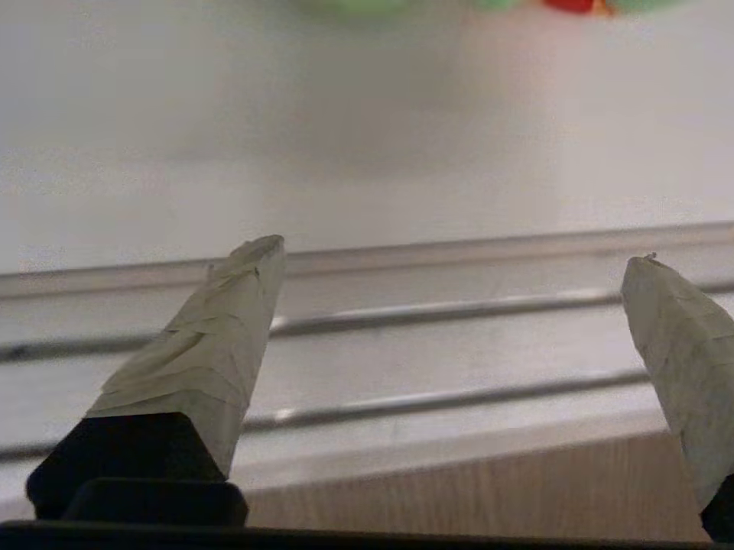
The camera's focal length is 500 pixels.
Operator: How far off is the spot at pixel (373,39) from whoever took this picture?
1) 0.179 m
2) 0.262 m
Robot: 1
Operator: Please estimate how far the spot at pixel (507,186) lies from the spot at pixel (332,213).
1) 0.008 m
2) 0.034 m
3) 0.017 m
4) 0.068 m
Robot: 4
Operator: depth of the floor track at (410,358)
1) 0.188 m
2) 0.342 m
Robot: 1
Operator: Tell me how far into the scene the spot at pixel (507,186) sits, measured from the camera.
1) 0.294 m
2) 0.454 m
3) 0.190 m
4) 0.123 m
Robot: 3
